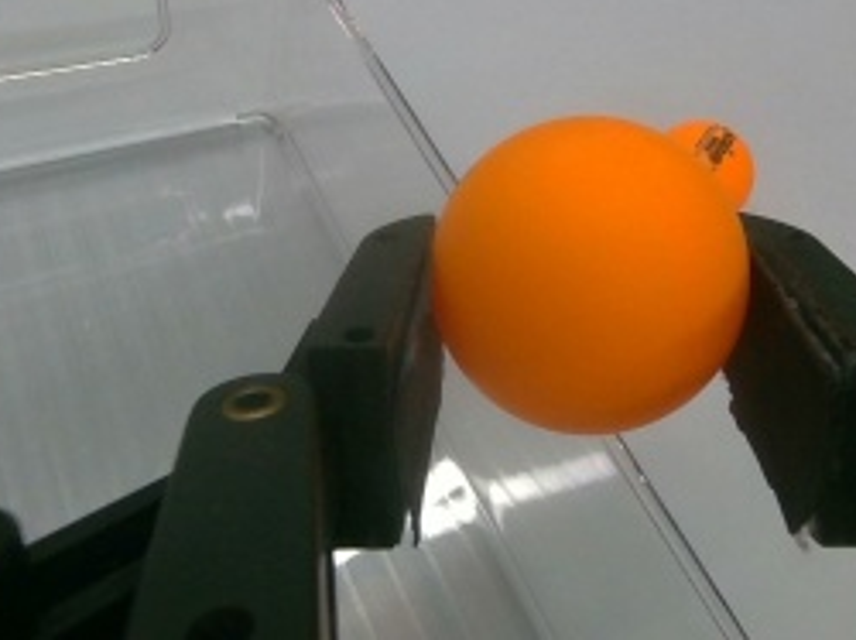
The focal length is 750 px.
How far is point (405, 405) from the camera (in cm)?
7.5
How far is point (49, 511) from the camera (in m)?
0.18
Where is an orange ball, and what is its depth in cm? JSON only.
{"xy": [590, 272], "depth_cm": 7.2}
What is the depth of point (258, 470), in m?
0.06
